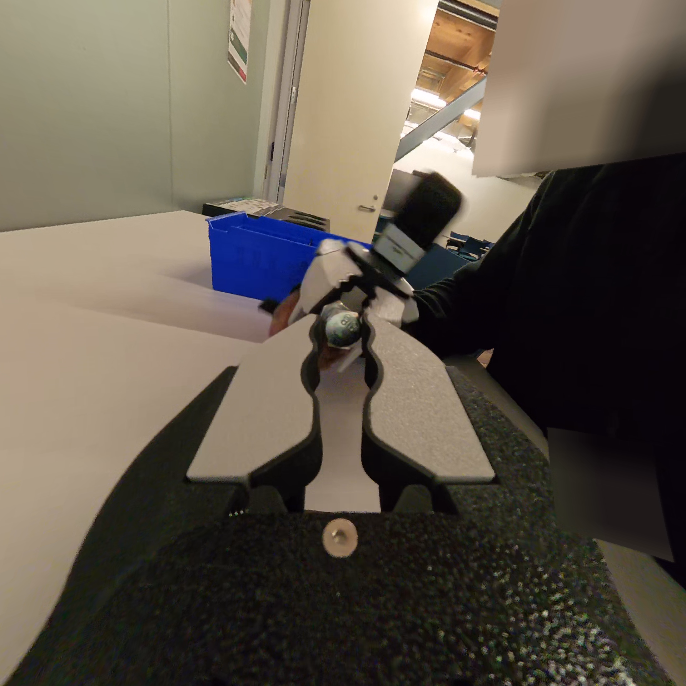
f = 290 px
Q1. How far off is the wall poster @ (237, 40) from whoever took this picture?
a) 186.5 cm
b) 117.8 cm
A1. b

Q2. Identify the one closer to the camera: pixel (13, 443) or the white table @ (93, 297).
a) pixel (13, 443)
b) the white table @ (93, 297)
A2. a

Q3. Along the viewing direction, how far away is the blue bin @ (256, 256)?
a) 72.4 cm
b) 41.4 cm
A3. b

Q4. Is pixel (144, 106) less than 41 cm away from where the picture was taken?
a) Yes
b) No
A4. b

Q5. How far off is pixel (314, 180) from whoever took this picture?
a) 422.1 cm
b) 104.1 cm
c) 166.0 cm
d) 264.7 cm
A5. d

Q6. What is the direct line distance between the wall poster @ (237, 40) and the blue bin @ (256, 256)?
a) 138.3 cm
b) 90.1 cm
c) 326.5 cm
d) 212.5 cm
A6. a

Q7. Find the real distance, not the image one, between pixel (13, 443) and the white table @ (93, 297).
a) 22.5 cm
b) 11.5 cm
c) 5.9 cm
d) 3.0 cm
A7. a

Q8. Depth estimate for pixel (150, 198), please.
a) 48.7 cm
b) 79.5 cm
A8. b

